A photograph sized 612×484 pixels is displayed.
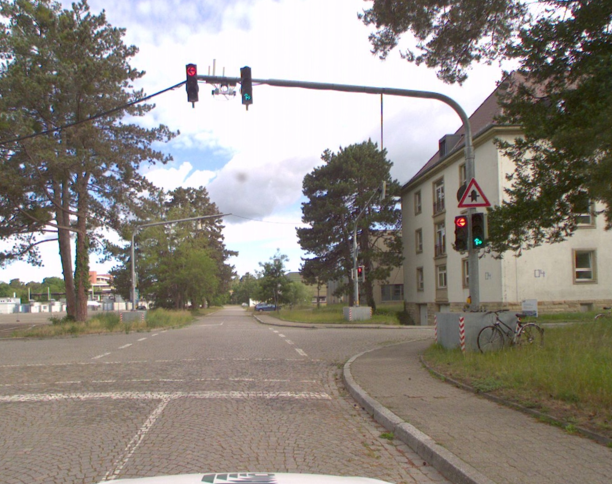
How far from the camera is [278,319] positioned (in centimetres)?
3615

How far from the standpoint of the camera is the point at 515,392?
6335mm

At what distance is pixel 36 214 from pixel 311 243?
26471mm

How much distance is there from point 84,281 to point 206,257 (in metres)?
32.3

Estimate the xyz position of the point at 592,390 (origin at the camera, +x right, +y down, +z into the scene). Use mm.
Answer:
(3298, 1748, 5701)

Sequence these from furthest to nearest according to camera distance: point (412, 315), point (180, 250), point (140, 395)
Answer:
point (180, 250), point (412, 315), point (140, 395)

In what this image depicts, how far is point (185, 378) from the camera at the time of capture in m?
8.55

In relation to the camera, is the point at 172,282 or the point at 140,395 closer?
the point at 140,395

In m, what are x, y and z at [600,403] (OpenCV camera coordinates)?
(3.31, 1.86, 5.57)

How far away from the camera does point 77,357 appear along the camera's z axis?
12.1 meters

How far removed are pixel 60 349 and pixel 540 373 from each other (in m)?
14.4

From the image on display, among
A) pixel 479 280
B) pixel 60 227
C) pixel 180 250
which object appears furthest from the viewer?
pixel 180 250

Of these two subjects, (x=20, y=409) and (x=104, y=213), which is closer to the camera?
(x=20, y=409)

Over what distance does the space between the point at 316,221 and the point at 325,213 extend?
139 centimetres

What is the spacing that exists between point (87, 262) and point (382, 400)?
2441cm

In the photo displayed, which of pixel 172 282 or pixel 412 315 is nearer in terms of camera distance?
pixel 412 315

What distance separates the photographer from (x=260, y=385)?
26.5ft

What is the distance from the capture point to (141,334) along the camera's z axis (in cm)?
2190

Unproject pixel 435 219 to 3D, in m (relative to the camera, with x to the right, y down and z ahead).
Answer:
(10.43, -1.68, 40.61)

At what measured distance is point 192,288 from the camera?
184 ft

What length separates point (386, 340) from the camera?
1712cm

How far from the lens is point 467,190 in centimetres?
1215

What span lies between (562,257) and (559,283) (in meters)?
1.65
